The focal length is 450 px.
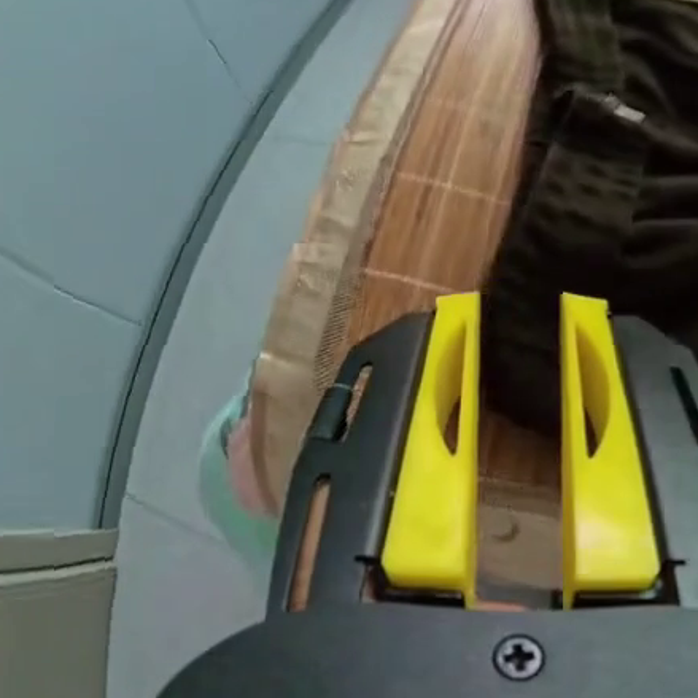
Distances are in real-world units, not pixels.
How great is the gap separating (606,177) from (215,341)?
2.866ft

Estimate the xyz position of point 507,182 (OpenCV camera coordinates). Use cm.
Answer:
(9.5, -10.5, 25.4)

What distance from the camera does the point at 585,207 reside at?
0.205 metres

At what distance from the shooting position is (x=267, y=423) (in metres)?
0.291

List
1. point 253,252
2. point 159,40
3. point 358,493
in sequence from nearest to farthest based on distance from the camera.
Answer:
point 358,493 → point 159,40 → point 253,252

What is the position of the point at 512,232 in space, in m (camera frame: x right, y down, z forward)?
(0.086, -0.063, 0.224)

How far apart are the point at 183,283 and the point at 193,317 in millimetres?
79

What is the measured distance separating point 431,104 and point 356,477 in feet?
0.920

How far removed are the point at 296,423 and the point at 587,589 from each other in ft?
0.765

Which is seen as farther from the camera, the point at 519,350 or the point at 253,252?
the point at 253,252

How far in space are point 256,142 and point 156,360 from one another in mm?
549

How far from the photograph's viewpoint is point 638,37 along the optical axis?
0.245 meters

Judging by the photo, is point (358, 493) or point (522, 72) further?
point (522, 72)

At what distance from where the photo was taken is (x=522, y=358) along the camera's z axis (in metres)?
0.217

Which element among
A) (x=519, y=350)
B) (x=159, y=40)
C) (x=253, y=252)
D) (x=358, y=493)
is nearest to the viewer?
(x=358, y=493)

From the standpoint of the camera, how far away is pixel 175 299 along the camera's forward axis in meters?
0.997

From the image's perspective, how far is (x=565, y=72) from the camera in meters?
0.253

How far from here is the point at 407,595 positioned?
0.066 metres

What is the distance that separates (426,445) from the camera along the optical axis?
83mm

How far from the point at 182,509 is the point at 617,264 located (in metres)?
0.946

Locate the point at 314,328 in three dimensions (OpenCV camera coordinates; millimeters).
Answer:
(-21, -12, 272)

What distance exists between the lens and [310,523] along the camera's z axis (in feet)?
0.253
